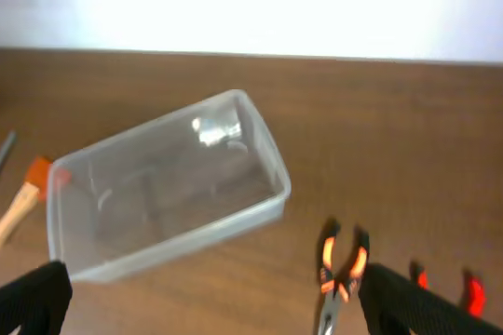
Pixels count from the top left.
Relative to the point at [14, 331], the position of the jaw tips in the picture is higher.
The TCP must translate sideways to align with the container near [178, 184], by 6.3 centimetres to the left.
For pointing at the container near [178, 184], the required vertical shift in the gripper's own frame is down.
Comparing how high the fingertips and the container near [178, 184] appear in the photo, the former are lower.
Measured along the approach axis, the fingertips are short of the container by 37.7 centimetres.
